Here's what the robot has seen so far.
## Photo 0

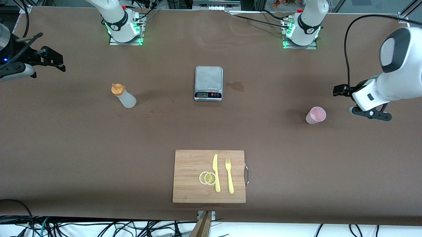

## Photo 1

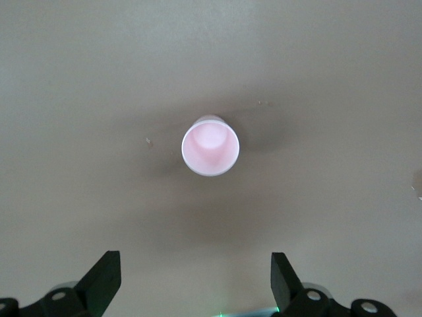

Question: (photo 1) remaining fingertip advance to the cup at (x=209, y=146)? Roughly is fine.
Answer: 26 cm

